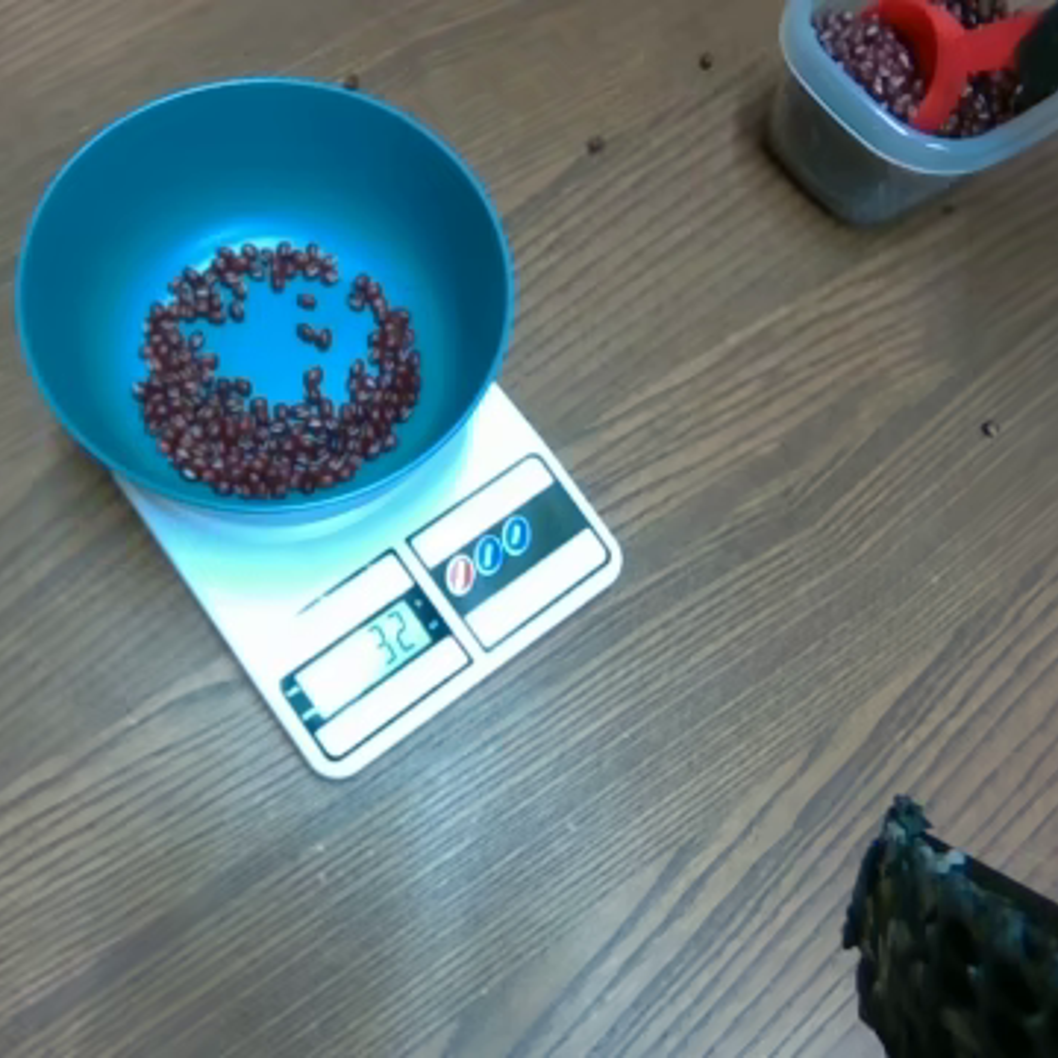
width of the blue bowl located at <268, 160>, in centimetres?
Maybe 16.6 centimetres.

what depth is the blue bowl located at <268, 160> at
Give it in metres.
Estimated at 0.370 metres.

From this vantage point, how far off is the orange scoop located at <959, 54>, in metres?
0.407 metres or so.

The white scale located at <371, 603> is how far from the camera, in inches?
Approximately 14.7 inches.

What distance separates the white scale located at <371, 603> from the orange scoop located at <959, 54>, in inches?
About 13.6 inches.

